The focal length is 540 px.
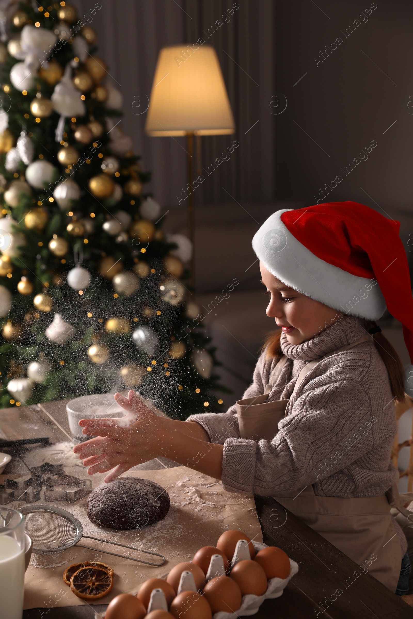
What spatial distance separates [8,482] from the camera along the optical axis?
861mm

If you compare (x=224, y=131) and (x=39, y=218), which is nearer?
(x=39, y=218)

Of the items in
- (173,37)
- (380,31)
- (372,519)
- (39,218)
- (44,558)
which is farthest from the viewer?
(173,37)

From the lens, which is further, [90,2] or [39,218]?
[90,2]

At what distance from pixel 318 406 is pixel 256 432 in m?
0.16

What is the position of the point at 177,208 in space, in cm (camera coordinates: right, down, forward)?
(-17, -60, 321)

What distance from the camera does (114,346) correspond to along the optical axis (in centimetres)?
207

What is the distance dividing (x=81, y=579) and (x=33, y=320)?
167 centimetres

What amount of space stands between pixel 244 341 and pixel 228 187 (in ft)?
3.91

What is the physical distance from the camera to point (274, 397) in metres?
1.06

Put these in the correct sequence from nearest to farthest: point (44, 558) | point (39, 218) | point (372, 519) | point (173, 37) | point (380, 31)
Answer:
point (44, 558) < point (372, 519) < point (39, 218) < point (380, 31) < point (173, 37)

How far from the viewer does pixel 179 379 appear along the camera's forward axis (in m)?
2.39

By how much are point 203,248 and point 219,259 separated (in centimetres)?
12

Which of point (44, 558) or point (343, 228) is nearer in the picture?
point (44, 558)

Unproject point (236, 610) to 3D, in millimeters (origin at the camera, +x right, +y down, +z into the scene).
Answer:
(31, 318, 569)

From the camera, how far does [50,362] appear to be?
6.56 feet

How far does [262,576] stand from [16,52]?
6.42 ft

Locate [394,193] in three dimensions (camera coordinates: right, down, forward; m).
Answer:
(0.96, -0.60, 2.76)

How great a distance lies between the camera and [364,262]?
0.97 metres

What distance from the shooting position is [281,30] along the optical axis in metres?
3.35

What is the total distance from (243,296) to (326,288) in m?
2.34

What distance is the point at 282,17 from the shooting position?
332 cm

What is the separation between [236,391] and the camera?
3045 millimetres
